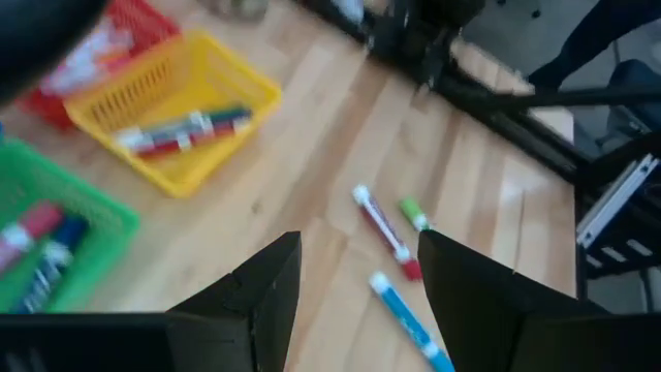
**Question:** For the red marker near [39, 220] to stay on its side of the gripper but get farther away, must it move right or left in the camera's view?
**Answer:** left

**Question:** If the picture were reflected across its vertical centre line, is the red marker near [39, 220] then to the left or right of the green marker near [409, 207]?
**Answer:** right

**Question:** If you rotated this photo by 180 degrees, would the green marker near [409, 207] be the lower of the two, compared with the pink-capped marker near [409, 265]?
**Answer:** yes

